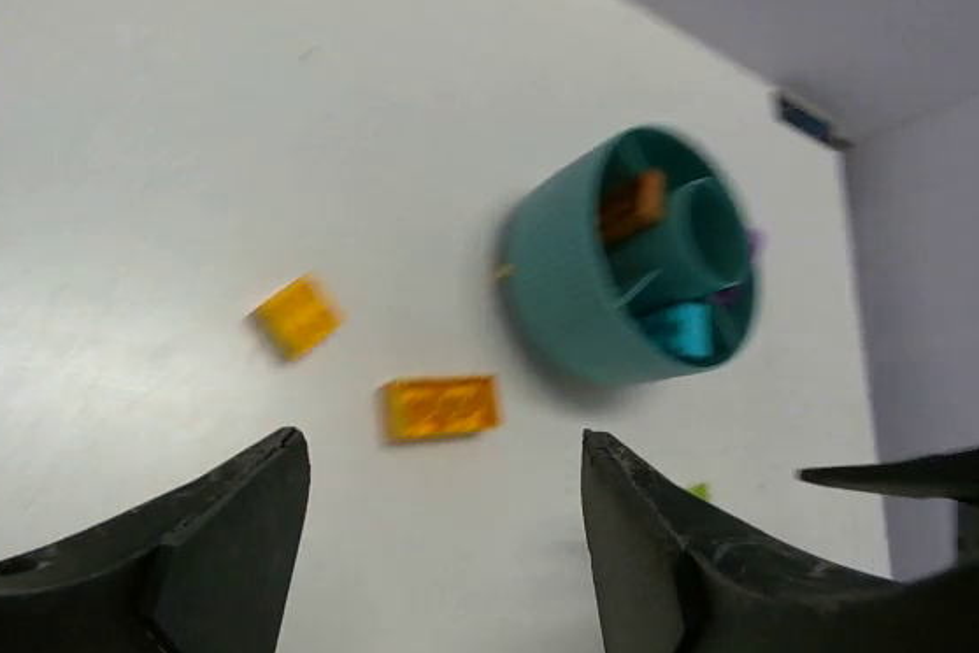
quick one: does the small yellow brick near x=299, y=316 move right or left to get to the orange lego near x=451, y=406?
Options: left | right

right

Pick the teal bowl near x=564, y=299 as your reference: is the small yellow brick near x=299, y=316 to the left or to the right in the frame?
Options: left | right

left

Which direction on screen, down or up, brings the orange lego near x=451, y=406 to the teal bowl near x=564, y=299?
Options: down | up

up

